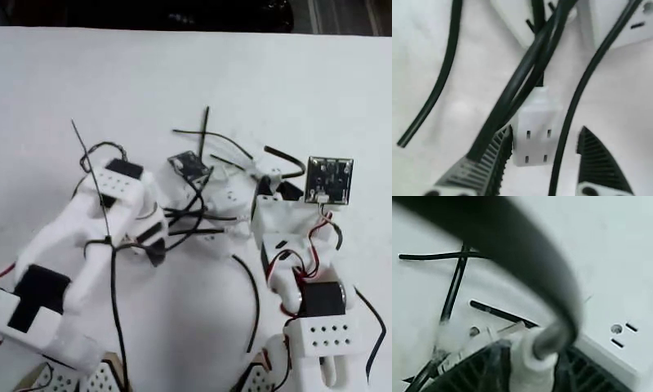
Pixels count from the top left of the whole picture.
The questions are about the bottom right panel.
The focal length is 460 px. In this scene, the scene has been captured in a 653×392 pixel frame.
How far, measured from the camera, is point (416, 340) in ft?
0.888

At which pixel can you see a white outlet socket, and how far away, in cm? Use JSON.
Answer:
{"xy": [626, 339], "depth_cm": 22.3}

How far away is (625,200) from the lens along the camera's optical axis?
0.302 metres

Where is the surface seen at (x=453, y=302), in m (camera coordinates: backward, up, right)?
(-0.281, -0.005, -0.042)

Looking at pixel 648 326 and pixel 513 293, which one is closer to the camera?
pixel 648 326

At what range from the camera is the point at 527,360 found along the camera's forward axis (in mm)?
120

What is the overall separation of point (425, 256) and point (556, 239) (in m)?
0.085

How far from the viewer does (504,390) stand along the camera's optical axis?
0.123 m

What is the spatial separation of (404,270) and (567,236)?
10.8 cm

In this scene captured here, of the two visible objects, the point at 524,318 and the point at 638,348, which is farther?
the point at 524,318

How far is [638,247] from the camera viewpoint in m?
0.278

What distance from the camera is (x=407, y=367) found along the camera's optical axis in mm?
262

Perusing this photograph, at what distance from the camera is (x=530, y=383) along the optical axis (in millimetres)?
121

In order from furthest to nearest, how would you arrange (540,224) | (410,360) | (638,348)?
(540,224) → (410,360) → (638,348)

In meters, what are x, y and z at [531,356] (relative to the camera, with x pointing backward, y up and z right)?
(-0.120, -0.016, 0.002)

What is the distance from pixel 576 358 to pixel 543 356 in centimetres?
1.1

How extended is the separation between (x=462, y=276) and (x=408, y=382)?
7.6 cm

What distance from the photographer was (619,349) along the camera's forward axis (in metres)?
0.220
